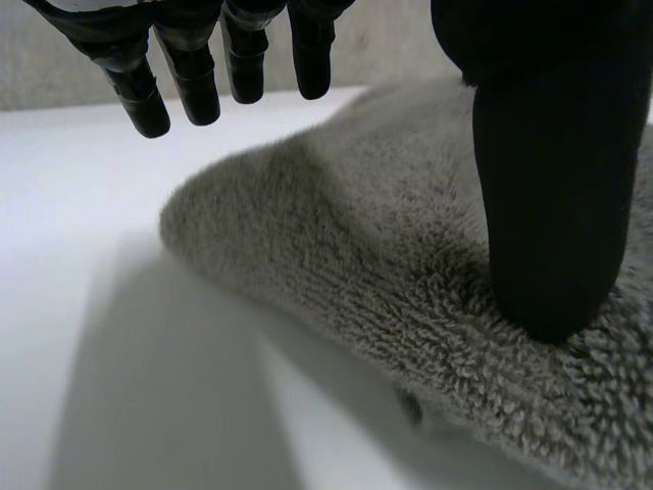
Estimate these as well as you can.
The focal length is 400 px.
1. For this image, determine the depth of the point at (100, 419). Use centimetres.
approx. 19.2 cm
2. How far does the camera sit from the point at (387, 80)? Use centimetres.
approx. 74.6 cm
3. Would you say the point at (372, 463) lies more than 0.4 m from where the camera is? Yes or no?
no
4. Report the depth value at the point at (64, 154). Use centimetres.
approx. 41.2 cm
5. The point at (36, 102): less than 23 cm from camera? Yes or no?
no
